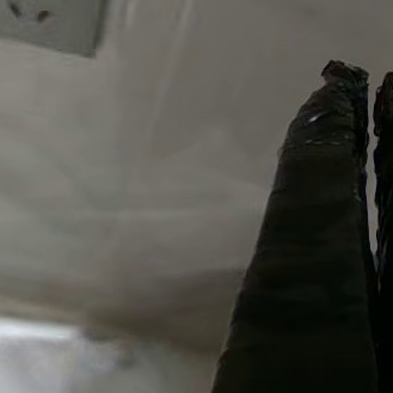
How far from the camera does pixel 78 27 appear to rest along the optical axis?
1.407ft

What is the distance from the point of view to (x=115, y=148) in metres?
0.492

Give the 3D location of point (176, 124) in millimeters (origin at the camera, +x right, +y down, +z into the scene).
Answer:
(-11, -45, 476)

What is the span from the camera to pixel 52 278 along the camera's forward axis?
0.583 m

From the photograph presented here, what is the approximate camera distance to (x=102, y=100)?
1.527 feet

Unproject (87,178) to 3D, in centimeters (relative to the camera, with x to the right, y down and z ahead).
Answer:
(-6.8, -1.3, 51.1)

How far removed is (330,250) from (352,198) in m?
0.012

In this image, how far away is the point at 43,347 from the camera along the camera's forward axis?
57.2 centimetres

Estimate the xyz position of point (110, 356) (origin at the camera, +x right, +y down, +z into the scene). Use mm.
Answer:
(-60, 115, 580)

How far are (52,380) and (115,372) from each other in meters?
0.045

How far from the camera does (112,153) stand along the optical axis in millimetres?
495

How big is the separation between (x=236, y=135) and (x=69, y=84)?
4.09 inches

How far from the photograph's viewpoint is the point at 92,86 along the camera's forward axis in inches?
18.05

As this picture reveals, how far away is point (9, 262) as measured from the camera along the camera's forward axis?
0.571 meters

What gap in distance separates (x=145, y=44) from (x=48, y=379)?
25.1 centimetres

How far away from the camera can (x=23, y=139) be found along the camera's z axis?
489 mm

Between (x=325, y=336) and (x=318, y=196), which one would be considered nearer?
(x=325, y=336)

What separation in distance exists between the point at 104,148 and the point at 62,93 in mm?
47

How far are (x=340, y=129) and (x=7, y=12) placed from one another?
33.7 centimetres
